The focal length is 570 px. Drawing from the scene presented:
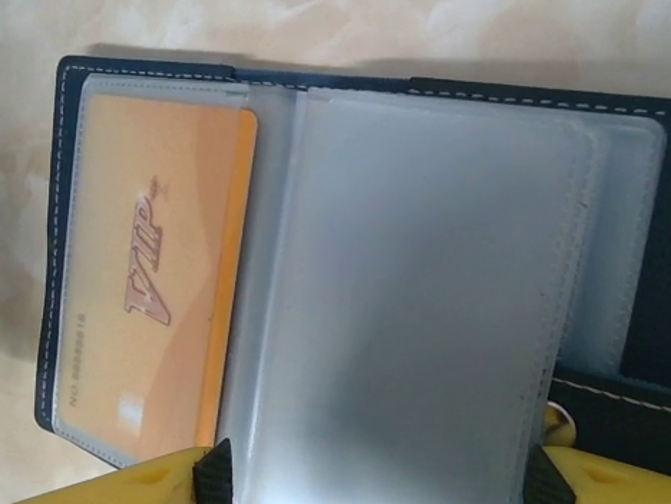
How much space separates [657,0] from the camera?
8.9 centimetres

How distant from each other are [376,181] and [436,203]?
0.01 metres

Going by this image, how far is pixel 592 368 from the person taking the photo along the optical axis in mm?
85

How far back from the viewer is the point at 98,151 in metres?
0.15

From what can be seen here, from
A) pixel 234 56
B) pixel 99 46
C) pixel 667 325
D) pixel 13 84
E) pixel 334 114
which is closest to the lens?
pixel 667 325

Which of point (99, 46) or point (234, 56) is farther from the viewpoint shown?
point (99, 46)

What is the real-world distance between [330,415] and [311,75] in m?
0.07

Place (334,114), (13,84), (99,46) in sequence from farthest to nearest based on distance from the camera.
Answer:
(13,84) > (99,46) > (334,114)

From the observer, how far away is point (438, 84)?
0.350 feet

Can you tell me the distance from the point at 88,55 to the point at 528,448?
151 mm

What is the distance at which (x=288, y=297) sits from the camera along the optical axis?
0.11m

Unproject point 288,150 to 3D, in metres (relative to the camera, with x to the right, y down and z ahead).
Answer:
(-0.009, -0.020, 0.115)

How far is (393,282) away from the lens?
103 mm

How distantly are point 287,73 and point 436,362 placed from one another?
0.230 feet

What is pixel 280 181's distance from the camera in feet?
0.38

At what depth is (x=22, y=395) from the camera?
180 mm

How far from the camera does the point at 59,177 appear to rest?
158 mm

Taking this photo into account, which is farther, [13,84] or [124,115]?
[13,84]

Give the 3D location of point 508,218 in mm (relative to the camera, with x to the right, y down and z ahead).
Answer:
(29, -6, 93)

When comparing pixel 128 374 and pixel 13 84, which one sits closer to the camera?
pixel 128 374

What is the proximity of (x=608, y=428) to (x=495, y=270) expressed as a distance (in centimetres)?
3.0

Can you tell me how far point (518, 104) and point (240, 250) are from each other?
2.52 inches

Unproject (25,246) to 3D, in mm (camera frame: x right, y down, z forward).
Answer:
(-95, -2, 178)
